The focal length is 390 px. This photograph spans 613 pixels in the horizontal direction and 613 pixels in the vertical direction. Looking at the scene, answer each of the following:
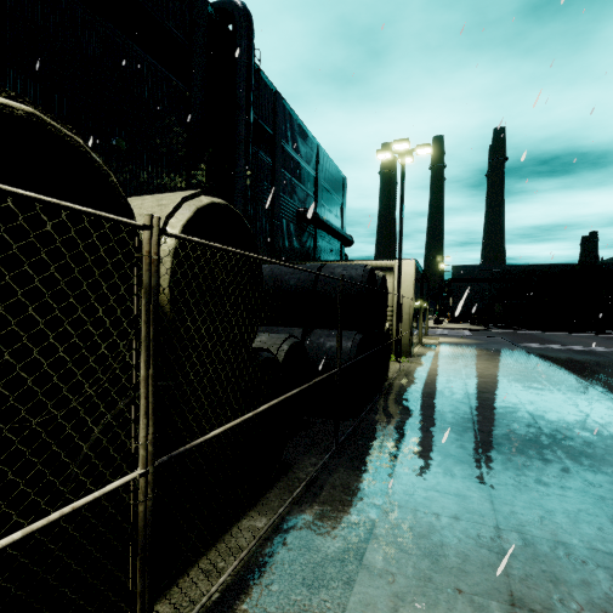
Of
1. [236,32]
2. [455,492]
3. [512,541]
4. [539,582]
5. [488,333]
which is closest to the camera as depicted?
[539,582]

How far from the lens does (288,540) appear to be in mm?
4184

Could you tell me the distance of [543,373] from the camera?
52.1 feet

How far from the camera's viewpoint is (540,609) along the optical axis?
3.23m

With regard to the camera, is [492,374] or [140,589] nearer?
[140,589]

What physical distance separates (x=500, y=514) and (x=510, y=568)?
1.07 meters

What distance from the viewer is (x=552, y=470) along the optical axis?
6142 mm

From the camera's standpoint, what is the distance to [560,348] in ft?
97.2

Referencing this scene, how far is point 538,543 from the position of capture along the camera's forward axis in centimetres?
417

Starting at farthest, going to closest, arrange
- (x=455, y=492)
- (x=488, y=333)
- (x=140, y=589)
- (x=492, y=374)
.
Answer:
(x=488, y=333), (x=492, y=374), (x=455, y=492), (x=140, y=589)

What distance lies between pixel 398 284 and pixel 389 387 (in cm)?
735

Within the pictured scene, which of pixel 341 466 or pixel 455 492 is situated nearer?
pixel 455 492

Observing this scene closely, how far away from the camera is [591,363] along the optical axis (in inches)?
853

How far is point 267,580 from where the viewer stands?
11.6ft

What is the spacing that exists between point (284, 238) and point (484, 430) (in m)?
19.1

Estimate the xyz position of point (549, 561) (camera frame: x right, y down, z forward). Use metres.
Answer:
(2.34, 2.47, 3.88)

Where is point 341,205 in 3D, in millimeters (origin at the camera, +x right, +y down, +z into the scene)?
(3279, -9705, 38081)

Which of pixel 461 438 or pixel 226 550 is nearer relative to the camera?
pixel 226 550

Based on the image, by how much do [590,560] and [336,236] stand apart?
99.8ft

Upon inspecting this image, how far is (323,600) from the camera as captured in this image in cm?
338

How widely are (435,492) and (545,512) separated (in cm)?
124

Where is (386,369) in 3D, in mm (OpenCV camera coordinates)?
(2849, 2295, 14216)

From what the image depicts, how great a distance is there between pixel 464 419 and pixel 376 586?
20.0 ft
